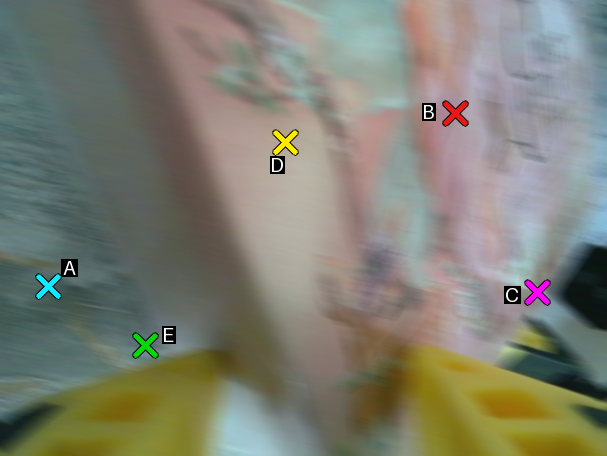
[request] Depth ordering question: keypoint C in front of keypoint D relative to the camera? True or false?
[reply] False
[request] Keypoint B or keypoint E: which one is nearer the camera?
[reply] Keypoint B
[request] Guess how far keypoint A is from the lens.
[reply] 11.0 centimeters
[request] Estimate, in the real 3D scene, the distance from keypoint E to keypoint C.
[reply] 15.9 centimeters
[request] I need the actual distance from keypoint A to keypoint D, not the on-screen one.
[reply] 9.2 centimeters
